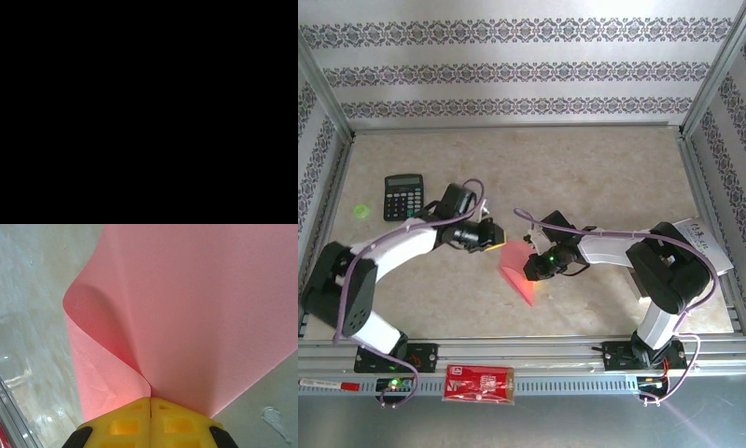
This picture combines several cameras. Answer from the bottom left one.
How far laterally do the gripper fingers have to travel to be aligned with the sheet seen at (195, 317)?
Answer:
Roughly 0.02 meters to the right.
